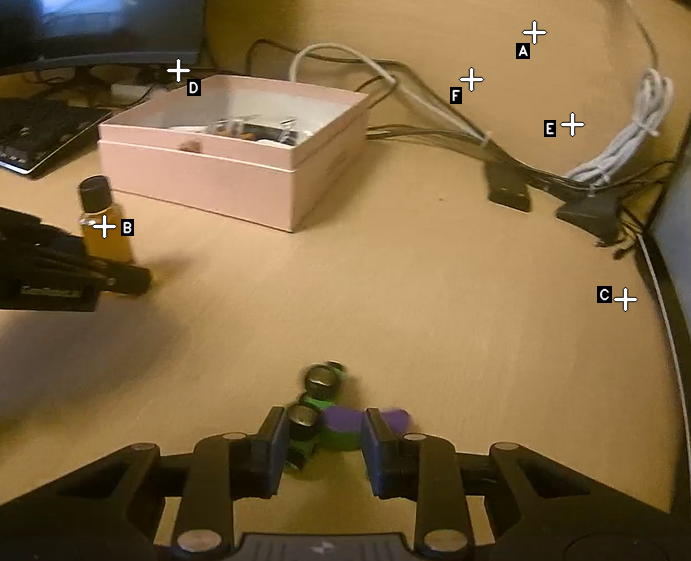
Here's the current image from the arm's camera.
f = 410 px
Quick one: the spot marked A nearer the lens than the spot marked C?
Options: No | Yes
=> No
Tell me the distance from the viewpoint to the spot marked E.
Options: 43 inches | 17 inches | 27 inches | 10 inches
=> 17 inches
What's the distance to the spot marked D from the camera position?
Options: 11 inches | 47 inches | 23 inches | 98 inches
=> 23 inches
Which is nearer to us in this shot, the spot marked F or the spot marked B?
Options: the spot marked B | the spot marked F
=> the spot marked B
